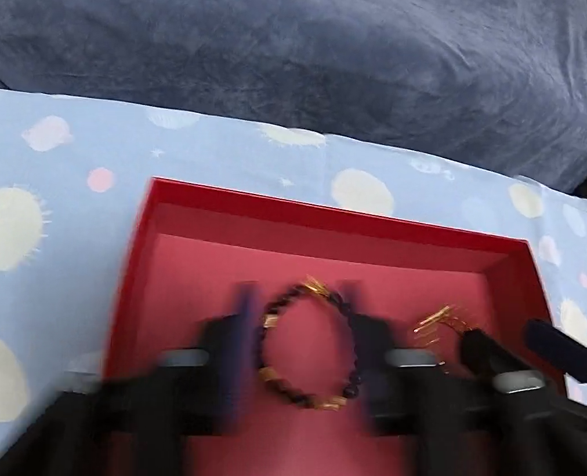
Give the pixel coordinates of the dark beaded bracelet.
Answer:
[310,342]

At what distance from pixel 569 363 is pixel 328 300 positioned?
0.147 m

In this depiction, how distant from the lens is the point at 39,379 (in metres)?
0.137

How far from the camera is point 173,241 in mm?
195

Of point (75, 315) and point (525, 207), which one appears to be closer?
point (75, 315)

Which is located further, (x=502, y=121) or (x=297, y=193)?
(x=502, y=121)

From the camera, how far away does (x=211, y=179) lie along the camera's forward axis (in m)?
0.231

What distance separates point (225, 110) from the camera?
666 mm

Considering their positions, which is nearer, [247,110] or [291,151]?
[291,151]

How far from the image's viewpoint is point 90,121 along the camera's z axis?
0.742 feet

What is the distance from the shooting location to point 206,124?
0.255 m

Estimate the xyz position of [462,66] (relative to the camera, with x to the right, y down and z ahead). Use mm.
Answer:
(364, -358, 639)

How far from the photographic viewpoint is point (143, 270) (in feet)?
0.542

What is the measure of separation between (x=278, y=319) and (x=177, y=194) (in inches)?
3.32

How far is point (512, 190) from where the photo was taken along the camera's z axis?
0.321m

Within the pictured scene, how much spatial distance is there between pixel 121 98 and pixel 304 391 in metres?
0.653

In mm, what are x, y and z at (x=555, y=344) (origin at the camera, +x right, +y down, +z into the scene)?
(144, 64, 154)

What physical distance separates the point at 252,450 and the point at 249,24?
61.7 centimetres
